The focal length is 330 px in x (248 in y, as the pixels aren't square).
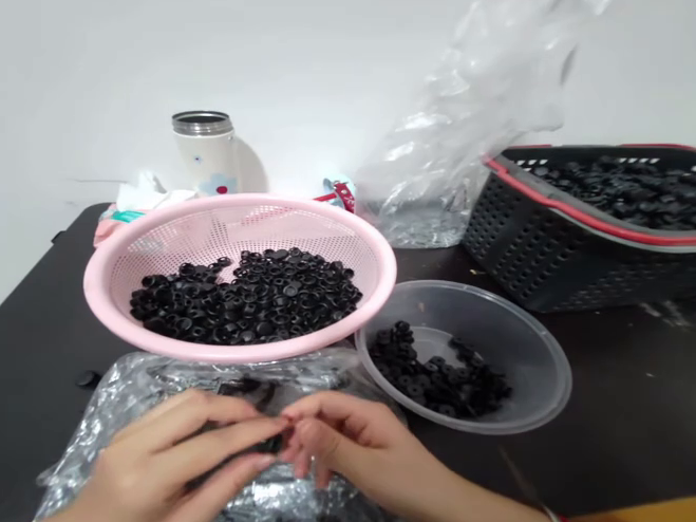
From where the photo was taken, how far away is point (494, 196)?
1.427ft

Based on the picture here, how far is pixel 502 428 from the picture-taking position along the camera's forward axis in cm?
23.4

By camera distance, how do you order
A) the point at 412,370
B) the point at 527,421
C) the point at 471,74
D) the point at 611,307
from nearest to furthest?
the point at 527,421 < the point at 412,370 < the point at 471,74 < the point at 611,307

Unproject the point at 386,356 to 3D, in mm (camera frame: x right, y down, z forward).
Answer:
(37, 121, 324)

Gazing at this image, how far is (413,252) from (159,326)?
36.5cm

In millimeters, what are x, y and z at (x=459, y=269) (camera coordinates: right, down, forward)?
(159, 17, 494)

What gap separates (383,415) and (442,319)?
0.675 feet

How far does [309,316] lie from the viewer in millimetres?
353

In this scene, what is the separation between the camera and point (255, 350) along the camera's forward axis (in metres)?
0.25

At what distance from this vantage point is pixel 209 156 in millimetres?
414

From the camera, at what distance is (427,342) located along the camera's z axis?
37.6 centimetres

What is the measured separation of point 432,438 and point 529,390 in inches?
3.77

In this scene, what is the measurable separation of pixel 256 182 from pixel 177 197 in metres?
0.14

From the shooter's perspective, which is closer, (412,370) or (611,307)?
(412,370)

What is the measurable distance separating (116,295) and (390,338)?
0.27 meters

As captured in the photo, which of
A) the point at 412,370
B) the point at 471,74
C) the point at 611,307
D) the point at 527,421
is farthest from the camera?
the point at 611,307

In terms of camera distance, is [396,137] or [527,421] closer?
[527,421]

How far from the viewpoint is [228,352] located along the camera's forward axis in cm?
24.4

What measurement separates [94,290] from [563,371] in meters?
0.39

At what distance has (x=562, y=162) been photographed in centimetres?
47.9

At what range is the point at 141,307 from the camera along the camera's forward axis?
0.972 feet

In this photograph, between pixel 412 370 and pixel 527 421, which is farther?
pixel 412 370

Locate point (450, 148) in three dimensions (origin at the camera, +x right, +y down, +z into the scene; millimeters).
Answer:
(136, -201, 457)
